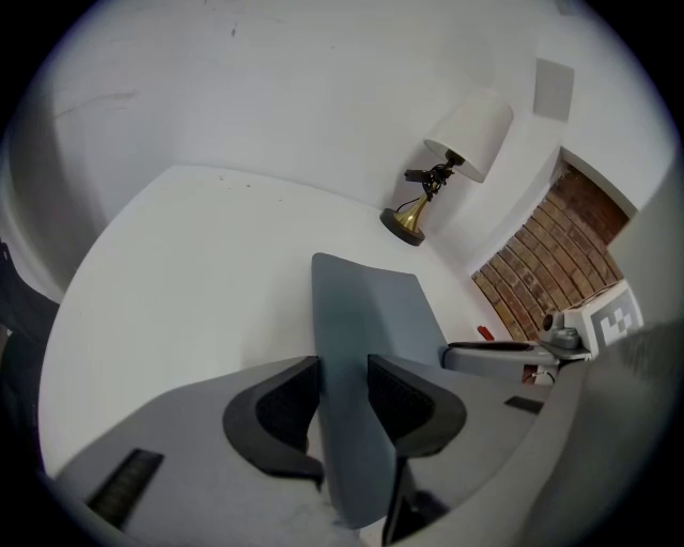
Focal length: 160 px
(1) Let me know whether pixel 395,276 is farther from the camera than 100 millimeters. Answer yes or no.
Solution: yes
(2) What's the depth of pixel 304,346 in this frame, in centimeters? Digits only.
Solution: 11.3
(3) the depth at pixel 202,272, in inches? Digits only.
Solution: 4.3
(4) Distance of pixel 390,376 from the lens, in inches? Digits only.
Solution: 2.9
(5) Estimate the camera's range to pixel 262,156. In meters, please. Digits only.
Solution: 0.263
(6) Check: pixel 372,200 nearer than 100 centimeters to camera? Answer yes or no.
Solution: yes
